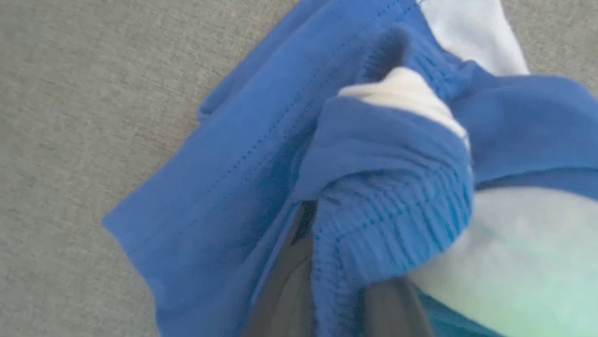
Say the depth of the spot at pixel [120, 18].
1. 6.2 centimeters 2. 11.7 centimeters
2.
what is distance between the spot at pixel [37, 277] and the garment at [243, 192]
1. 12.1 centimeters 2. 7.9 centimeters
2.
how far is it the spot at pixel [120, 18] to the spot at pixel [162, 66]
1. 1.1 centimeters 2. 0.5 centimeters 3. 2.1 centimeters
3.
Give the depth of the spot at pixel [130, 66] relative to the camera.
1. 11.7 centimeters 2. 19.2 centimeters 3. 31.3 centimeters 4. 51.3 centimeters
1.
I need to know if the garment at [243, 192] is closer than 27 centimeters to the camera.
1. No 2. Yes
2.
For this image, is the spot at pixel [88, 125] less than 20 centimeters away from the camera?
1. No 2. Yes
2.
Has the spot at pixel [37, 277] got more than 6 centimeters of space between it and the camera?
1. Yes 2. No
1.
